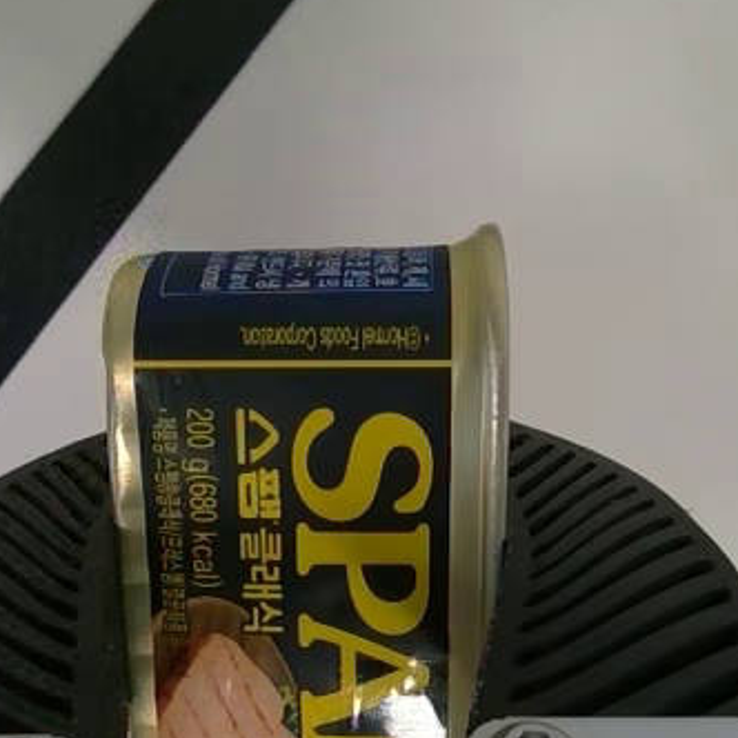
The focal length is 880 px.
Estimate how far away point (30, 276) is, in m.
0.21
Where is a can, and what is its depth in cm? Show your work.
Position in the image: (307, 401)
Endpoints: (121, 557), (499, 557)
Span in the image = 499 - 121 = 378 px
True span ≈ 4.3 cm
Depth = focal length * true span / span in the image = 880 * 4.3 / 378 = 10.0 cm
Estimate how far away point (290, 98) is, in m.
0.22
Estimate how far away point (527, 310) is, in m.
0.25
